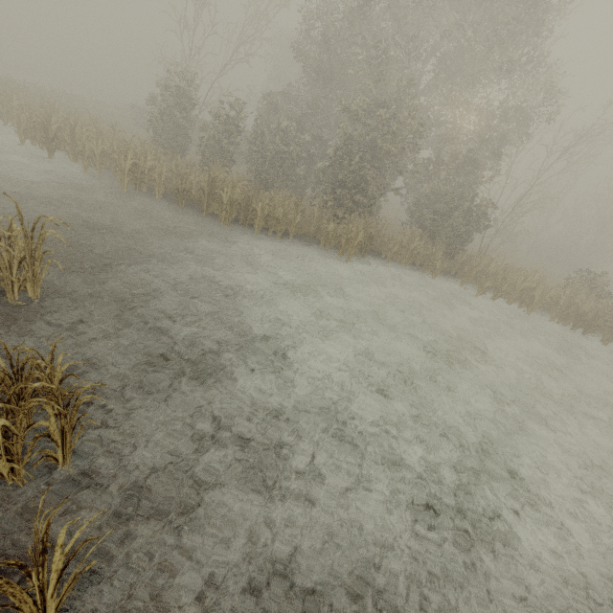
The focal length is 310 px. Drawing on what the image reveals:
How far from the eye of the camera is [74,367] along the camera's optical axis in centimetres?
492

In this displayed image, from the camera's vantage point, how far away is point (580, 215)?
32125 mm

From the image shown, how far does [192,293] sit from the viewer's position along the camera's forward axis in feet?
26.0

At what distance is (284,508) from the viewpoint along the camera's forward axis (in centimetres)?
405

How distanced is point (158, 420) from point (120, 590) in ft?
6.46

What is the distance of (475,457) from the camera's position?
5949mm

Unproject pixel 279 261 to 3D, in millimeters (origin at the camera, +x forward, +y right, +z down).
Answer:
(11891, -1059, -1765)

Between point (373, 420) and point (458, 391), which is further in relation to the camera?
point (458, 391)

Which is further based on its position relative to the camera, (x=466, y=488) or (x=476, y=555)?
(x=466, y=488)

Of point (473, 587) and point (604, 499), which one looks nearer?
point (473, 587)

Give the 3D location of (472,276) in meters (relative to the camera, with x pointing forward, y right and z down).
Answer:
(17.11, 9.28, -1.68)

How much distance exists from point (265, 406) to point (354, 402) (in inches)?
74.8

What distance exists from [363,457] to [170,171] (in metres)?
17.5

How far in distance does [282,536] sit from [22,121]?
20961mm

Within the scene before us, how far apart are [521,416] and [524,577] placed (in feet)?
14.1

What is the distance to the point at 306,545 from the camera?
3754 millimetres

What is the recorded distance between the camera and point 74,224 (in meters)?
9.31

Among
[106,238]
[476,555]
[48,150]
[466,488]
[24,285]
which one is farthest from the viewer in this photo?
[48,150]

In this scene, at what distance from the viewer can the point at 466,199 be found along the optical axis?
1864cm

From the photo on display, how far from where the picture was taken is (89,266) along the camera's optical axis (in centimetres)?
755

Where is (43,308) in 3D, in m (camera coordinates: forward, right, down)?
(5.84, -5.01, 0.05)

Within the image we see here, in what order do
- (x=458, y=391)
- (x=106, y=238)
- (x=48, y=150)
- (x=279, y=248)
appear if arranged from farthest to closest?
1. (x=48, y=150)
2. (x=279, y=248)
3. (x=106, y=238)
4. (x=458, y=391)
